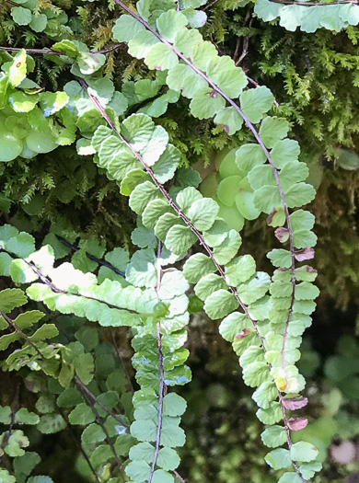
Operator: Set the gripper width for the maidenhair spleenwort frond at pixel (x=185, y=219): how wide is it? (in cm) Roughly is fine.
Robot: I'd put it at 1 cm.
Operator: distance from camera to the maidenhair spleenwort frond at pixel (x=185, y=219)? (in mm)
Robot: Around 123 mm.
